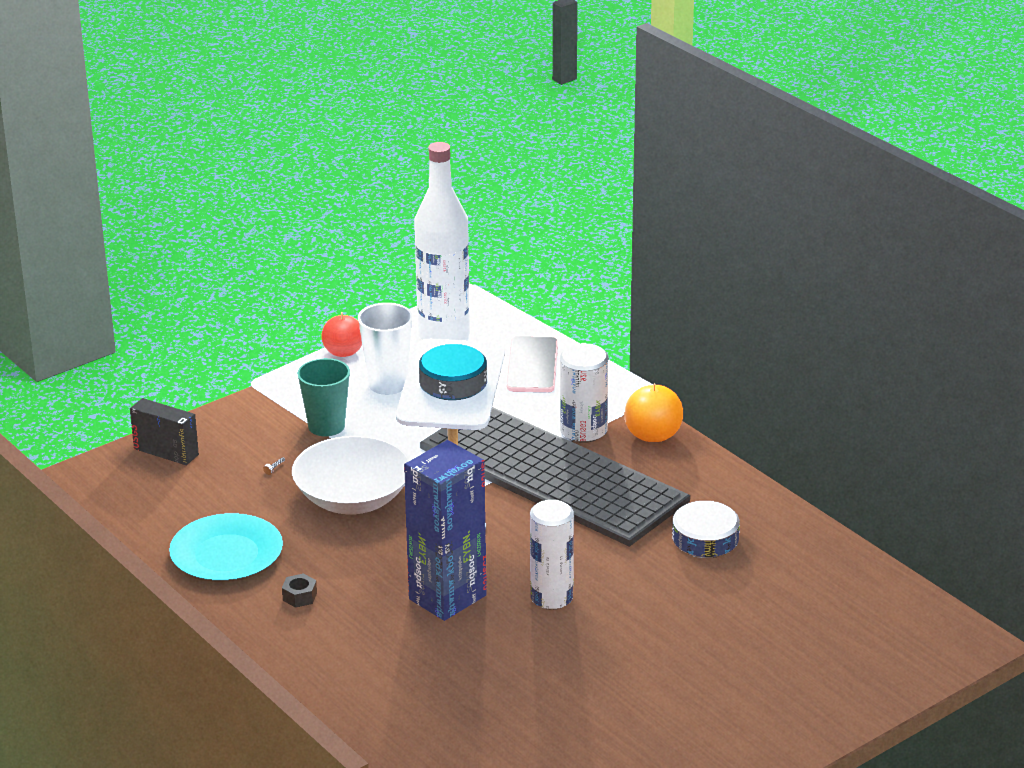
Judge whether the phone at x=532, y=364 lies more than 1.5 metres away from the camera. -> yep
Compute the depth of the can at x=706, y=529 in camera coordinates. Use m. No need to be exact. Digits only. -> 3.2
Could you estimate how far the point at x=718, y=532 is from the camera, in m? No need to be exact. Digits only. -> 3.2
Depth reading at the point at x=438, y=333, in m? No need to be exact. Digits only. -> 3.7
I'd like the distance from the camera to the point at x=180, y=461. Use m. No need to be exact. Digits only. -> 3.4
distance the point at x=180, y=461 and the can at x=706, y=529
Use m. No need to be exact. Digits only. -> 0.7
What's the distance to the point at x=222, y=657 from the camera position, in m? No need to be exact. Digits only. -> 2.5
